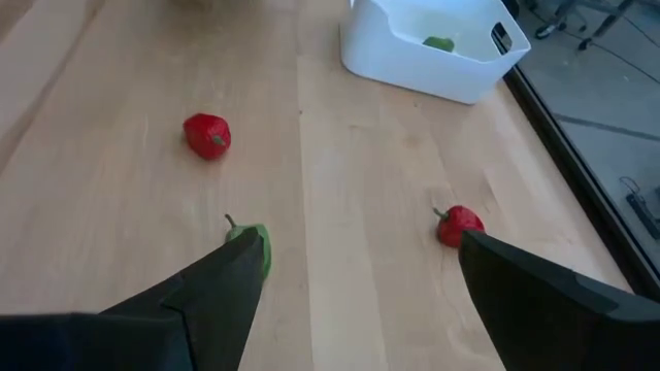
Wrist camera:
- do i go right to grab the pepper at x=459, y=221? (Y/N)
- Y
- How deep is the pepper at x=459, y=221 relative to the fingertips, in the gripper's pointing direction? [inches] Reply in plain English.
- 5.2 in along the approach axis.
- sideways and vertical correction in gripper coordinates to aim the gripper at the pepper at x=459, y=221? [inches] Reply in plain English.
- You'd move 3.4 in right and 2.3 in down.
